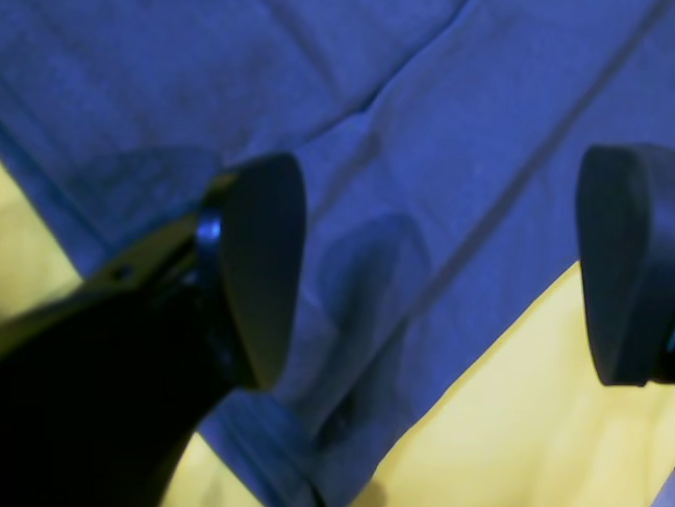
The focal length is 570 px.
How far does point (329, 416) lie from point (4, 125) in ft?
0.345

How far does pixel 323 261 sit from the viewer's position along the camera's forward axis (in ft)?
0.544

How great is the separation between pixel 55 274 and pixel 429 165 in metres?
0.106

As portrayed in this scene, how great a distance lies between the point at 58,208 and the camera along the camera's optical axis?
14.6 cm

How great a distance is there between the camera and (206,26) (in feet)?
0.507

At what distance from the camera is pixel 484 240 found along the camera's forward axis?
0.194 m

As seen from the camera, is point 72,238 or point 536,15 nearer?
point 72,238

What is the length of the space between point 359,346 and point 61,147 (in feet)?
0.294

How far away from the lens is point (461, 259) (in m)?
0.189

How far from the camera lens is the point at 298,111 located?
16.6 centimetres

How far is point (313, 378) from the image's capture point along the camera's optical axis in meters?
0.164

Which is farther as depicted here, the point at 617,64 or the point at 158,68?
the point at 617,64

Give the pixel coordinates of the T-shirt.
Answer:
[360,48]

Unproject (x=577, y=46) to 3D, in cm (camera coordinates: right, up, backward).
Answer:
(9.8, 8.5, -21.4)

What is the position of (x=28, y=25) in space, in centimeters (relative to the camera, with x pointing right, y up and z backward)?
(-6.7, 5.1, -13.8)

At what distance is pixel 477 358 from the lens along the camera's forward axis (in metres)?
0.193

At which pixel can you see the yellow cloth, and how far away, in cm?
(526, 442), 20.9 cm

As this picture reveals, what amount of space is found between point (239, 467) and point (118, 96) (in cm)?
9.9
